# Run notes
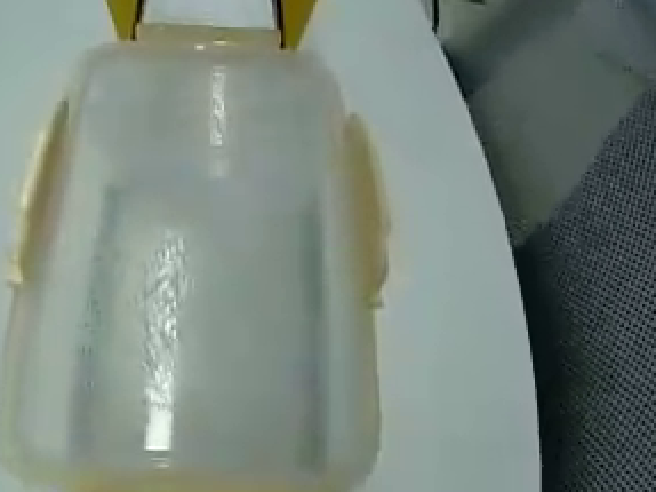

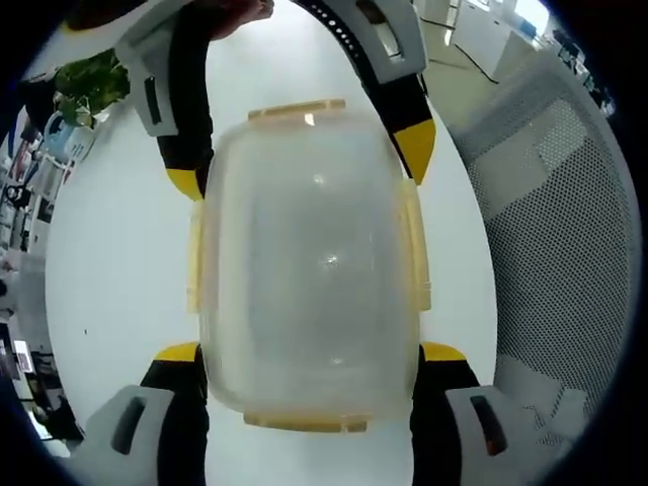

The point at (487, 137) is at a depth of 150 mm.
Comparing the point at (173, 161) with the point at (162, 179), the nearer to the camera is the point at (173, 161).
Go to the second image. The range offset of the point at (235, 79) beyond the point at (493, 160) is 78 mm.
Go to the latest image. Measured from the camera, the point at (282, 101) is 209 mm away.
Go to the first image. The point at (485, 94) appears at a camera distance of 372 mm.
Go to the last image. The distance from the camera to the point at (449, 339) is 138 mm.
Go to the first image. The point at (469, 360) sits 234 mm from the camera.
